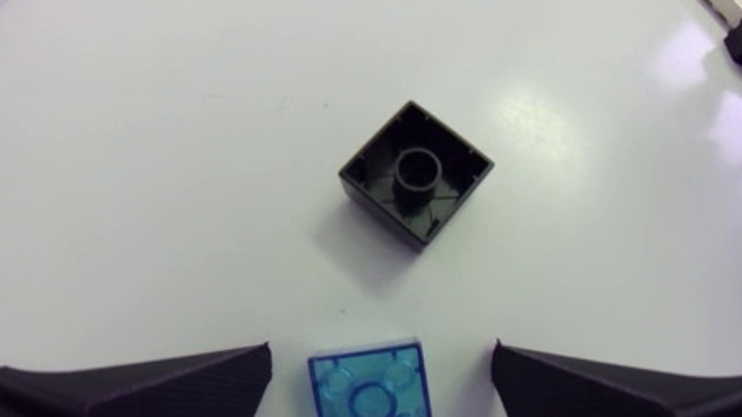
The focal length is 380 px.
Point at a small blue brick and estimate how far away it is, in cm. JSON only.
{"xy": [370, 401], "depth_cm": 9.5}
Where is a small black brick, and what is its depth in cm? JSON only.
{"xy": [417, 173], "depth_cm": 10.9}
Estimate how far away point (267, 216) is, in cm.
12.2
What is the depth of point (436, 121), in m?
0.100
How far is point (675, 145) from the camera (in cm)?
12.3
